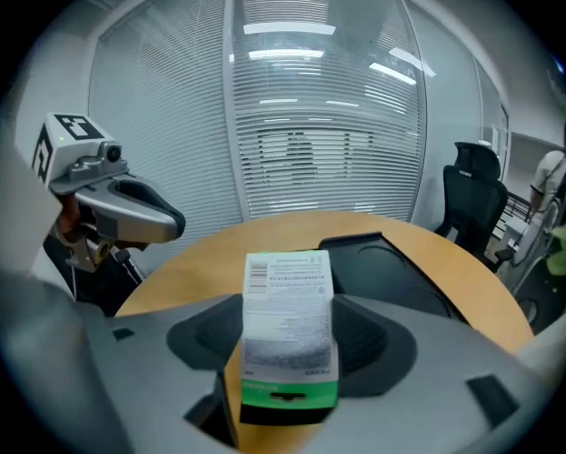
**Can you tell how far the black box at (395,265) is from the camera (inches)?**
7.5 in

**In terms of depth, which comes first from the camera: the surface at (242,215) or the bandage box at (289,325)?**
The bandage box at (289,325)

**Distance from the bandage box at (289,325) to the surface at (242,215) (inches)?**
25.9 in

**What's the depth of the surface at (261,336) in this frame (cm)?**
8.3 cm

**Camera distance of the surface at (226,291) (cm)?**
24.5 cm

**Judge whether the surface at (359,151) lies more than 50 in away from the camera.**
No

